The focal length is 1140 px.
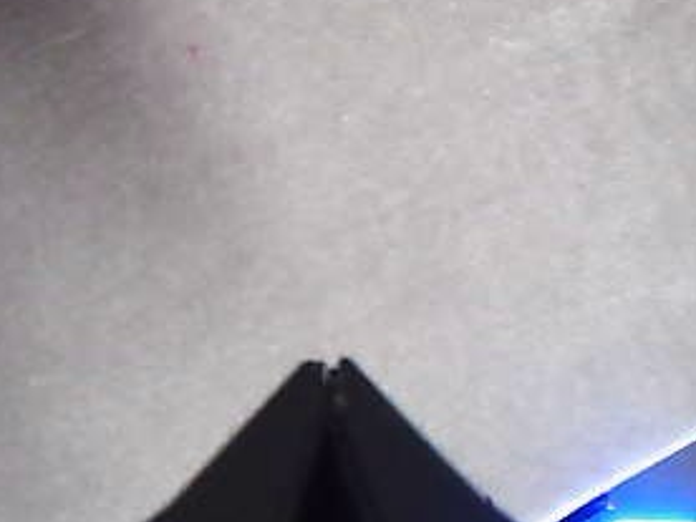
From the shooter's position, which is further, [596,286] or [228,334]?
[596,286]

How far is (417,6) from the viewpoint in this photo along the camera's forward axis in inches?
12.30

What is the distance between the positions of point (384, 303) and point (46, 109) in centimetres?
10.0

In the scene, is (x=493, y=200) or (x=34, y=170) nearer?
(x=34, y=170)

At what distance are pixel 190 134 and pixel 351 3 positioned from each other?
2.29 inches

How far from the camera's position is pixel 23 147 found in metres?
0.284

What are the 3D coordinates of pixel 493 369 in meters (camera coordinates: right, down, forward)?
(0.038, 0.028, 0.303)

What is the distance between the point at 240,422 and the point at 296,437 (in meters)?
0.180

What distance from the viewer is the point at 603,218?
1.036ft

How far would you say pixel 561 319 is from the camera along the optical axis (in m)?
0.309

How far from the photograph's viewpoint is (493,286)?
30.6 cm

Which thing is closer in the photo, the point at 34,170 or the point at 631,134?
the point at 34,170

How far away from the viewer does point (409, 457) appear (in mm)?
106

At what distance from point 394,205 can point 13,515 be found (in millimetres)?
121

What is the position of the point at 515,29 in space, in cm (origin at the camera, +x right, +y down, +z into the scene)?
(4.7, -6.5, 31.8)

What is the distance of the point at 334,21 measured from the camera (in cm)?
30.7

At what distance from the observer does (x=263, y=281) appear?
0.962 ft

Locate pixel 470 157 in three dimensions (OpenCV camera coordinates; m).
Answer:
(0.033, -0.028, 0.310)

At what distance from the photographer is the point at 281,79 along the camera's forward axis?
0.988 ft

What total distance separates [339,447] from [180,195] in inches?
7.46
